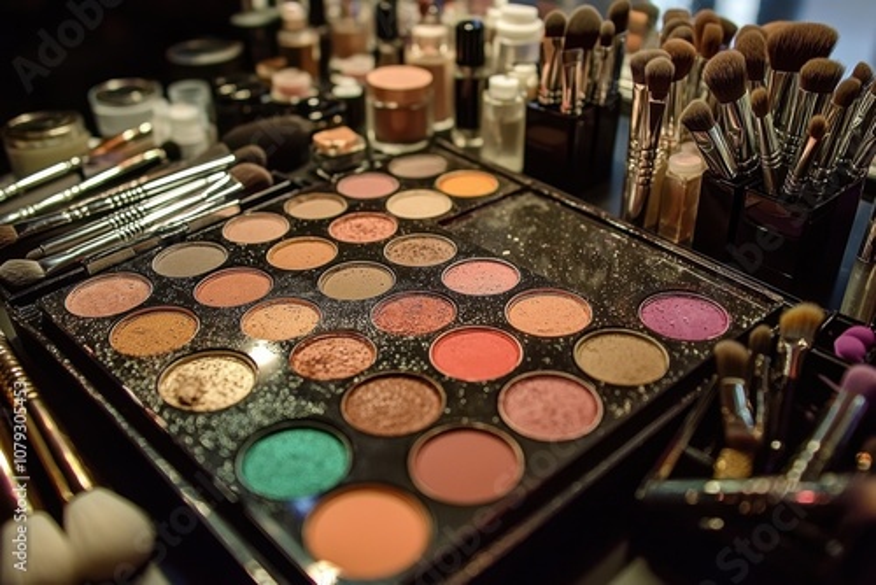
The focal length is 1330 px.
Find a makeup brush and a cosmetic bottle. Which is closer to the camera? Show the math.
Makeup brush: at (121, 216), depth ≈ 79.3 cm
Cosmetic bottle: at (468, 83), depth ≈ 90.5 cm
Comparison: 79.3 < 90.5
Answer: makeup brush
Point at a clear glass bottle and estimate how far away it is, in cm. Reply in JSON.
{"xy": [437, 65], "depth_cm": 94.4}
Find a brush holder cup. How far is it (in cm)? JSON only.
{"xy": [778, 232], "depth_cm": 71.4}
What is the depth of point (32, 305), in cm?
74.0
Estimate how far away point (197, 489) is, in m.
0.628
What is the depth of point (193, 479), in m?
0.630
